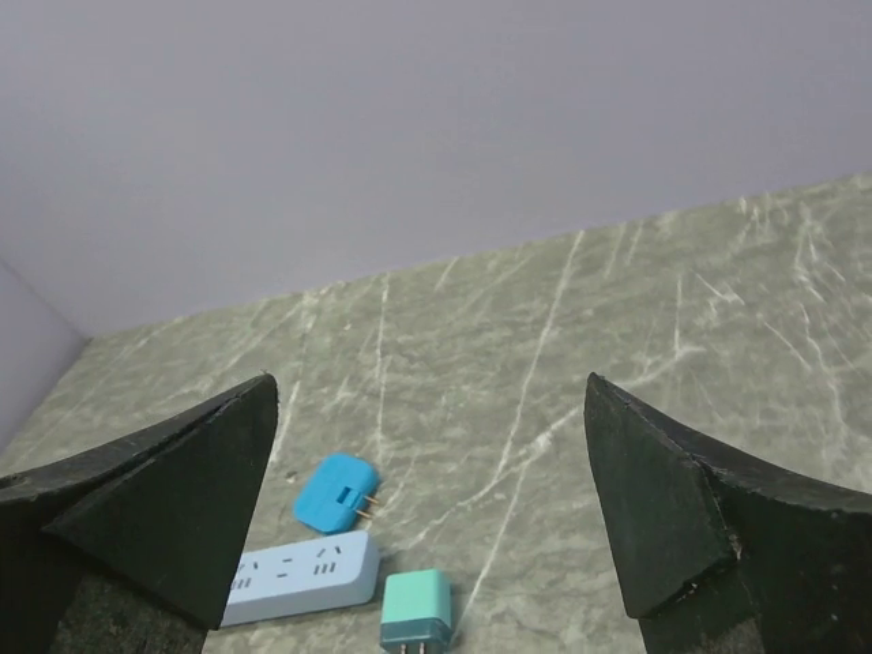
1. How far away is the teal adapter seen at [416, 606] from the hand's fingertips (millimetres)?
Distance from the claw tips to the teal adapter seen at [416, 606] is estimated at 249mm.
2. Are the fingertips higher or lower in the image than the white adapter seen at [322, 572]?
The fingertips are higher in the image.
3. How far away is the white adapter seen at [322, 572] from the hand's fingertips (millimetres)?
Distance from the claw tips to the white adapter seen at [322, 572] is estimated at 286mm.
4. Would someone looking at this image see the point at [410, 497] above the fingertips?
No.
